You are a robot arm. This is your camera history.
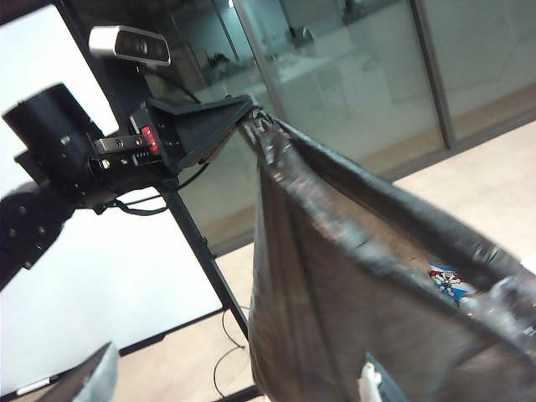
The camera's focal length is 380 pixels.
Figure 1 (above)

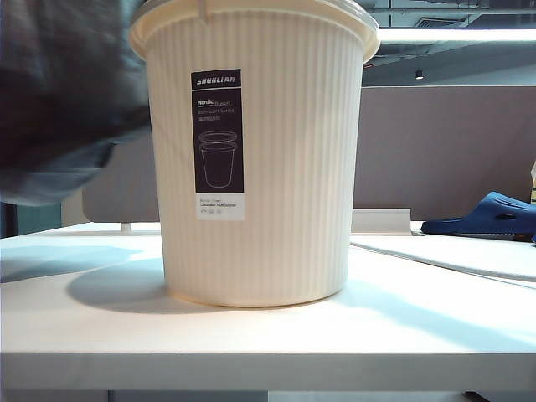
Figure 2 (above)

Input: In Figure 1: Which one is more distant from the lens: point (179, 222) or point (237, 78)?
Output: point (237, 78)
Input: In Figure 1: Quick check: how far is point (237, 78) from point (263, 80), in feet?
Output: 0.6 ft
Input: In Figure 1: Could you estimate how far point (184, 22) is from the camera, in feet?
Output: 8.7 ft
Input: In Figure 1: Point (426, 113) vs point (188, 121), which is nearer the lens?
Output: point (188, 121)
